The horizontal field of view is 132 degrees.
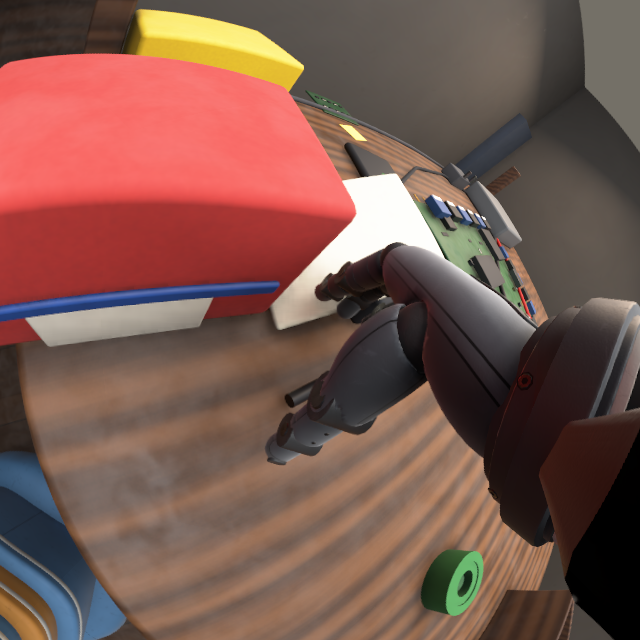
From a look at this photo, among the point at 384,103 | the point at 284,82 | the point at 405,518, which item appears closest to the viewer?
the point at 405,518

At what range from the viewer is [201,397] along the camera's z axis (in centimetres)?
17.8

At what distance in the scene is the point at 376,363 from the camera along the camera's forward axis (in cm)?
8.7

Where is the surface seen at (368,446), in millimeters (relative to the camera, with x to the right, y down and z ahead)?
(45, 117, 237)

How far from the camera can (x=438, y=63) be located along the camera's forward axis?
82.3 centimetres

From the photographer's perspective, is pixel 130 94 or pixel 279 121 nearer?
pixel 130 94

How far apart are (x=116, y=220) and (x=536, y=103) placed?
2545 millimetres

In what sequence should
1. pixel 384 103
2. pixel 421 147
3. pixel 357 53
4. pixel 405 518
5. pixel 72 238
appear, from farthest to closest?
1. pixel 421 147
2. pixel 384 103
3. pixel 357 53
4. pixel 405 518
5. pixel 72 238

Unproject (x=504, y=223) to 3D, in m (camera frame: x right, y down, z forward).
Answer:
(0.759, -0.397, 0.925)

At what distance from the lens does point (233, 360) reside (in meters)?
0.203

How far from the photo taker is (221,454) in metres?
0.168

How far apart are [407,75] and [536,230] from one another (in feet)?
5.468

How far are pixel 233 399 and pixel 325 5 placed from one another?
112.3 cm

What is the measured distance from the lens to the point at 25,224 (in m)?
0.053

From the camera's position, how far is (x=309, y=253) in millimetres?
160

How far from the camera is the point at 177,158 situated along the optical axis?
8.5 cm

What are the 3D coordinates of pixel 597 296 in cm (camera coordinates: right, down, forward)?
(220.4, -18.7, 142.4)

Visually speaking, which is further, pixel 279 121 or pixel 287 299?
pixel 287 299

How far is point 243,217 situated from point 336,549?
0.810 feet

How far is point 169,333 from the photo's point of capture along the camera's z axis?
0.598ft

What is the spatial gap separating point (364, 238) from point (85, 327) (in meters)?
0.239

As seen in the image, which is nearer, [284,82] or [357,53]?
[284,82]

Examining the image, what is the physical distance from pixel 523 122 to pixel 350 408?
7.850ft
